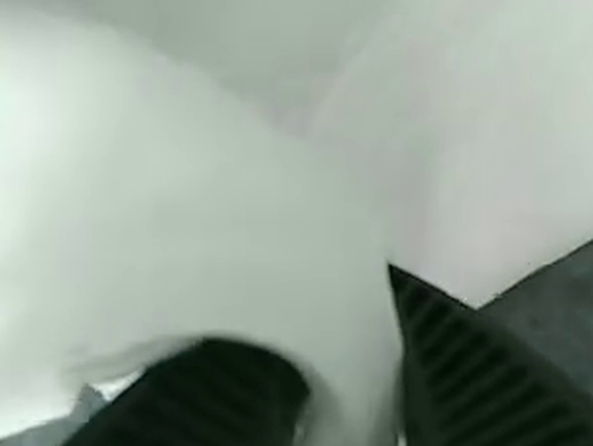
[request] Relative to the camera, is the surface at x=207, y=368 nearer than the surface at x=511, y=245? Return a boolean.
[reply] true
[request] Which is closer: the surface at x=458, y=249, the surface at x=36, y=435?
[reply] the surface at x=458, y=249
[request] So how far is the surface at x=335, y=431 from the surface at x=458, y=249? Roughly is fine.
[reply] 8 centimeters
[request] distance camera the surface at x=188, y=401
Roughly is fine.
[reply] 10 centimeters
[request] Where along the depth axis is the surface at x=335, y=431, counting from the camera? Roughly is fine.
[reply] 12 centimeters
[request] At what distance from the camera does the surface at x=310, y=332 appear? Roughly is fine.
[reply] 12 centimeters
[request] How distant is the surface at x=511, y=245 from the surface at x=36, y=435? Roughly is fine.
[reply] 13 centimeters
